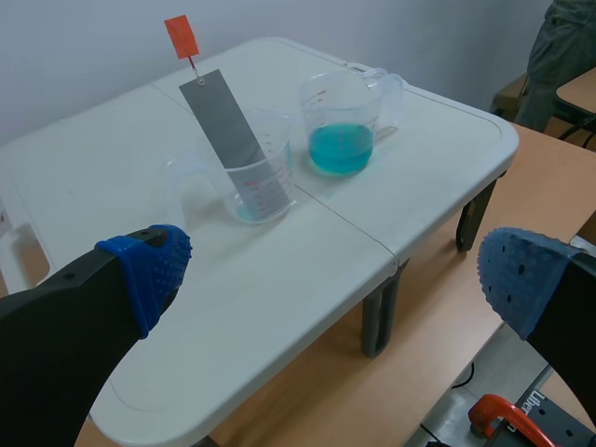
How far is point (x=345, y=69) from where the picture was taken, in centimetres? 61.2 cm
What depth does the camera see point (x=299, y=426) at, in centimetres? 45.9 cm
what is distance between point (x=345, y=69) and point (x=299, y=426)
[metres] 0.546 m
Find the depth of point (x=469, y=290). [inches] 22.3 in
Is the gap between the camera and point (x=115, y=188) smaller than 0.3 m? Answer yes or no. No
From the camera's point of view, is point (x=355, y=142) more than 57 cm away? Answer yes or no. No
